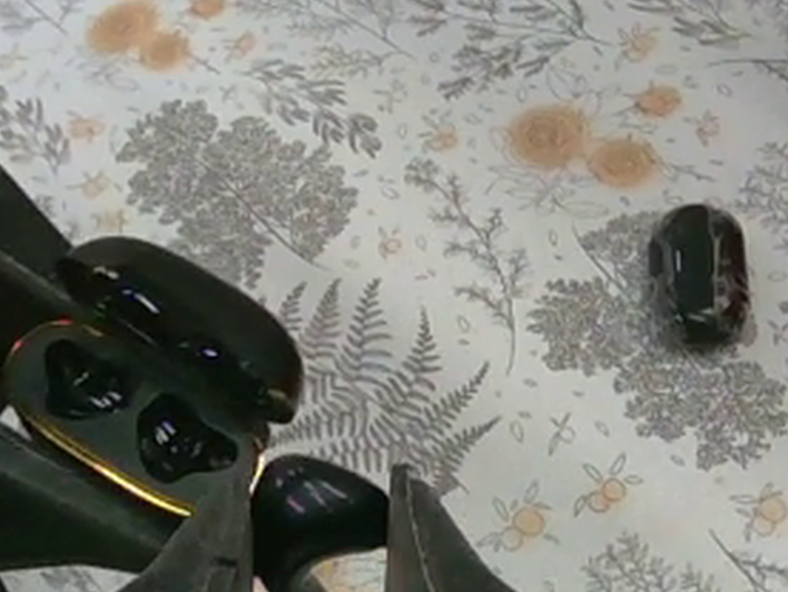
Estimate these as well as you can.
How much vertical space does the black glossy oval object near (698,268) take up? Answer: ~2.7cm
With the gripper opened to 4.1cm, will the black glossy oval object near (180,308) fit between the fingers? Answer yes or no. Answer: Yes
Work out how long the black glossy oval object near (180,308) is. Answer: ~5.0cm
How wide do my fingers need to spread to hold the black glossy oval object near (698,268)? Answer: ~3.7cm
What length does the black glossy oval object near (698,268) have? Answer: ~6.2cm
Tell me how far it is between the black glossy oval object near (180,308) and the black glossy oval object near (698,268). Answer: ~31.8cm
